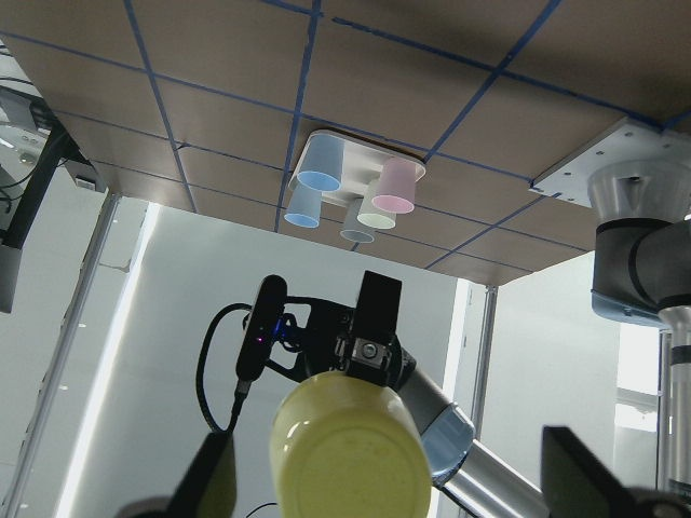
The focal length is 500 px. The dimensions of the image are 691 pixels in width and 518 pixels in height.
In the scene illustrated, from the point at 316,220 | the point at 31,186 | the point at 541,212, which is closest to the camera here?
the point at 541,212

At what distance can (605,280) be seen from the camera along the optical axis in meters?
0.744

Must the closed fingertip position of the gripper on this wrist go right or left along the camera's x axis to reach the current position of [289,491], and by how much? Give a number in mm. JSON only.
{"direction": "left", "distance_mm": 39}

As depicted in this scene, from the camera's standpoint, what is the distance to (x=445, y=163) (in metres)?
0.902

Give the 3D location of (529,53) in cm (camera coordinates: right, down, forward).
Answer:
(21.7, -24.6, 59.9)

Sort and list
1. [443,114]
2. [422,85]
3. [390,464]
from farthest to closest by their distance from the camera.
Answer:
[443,114], [422,85], [390,464]

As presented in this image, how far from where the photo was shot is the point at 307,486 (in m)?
0.240

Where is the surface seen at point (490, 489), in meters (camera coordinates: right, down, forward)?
(0.176, 0.284, 0.617)

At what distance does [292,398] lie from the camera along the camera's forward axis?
30.0 centimetres

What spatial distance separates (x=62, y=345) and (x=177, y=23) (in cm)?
99.3

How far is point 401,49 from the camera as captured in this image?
0.637 meters

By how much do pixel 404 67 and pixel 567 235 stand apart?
2.067 ft

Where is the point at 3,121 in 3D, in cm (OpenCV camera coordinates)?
(-87.0, -34.9, 126.2)

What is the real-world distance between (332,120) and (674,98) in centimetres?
48.4

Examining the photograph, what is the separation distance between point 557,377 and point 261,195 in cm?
226.5

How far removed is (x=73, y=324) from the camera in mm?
1338

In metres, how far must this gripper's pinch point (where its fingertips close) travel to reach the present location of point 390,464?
0.091

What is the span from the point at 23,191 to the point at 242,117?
701mm

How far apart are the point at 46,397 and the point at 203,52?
1.039 m

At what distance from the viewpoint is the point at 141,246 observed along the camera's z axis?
2.529 metres

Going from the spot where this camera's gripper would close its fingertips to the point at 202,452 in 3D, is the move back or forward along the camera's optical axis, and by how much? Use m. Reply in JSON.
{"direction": "back", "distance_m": 0.028}

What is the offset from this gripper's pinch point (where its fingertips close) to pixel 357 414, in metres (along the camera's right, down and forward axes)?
(-0.007, 0.020, 0.088)

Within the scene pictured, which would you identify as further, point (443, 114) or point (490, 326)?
point (490, 326)

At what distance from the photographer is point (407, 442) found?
245 millimetres

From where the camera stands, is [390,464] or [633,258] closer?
[390,464]

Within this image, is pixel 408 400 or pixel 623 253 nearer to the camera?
pixel 408 400

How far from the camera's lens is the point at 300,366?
0.413m
